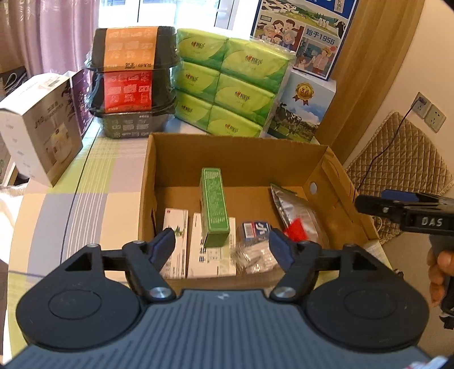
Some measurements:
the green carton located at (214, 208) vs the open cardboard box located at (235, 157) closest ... the green carton
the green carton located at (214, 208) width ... 3 cm
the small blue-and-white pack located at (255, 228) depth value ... 35 cm
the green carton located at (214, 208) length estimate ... 13 cm
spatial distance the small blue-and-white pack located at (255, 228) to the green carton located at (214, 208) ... 9 cm
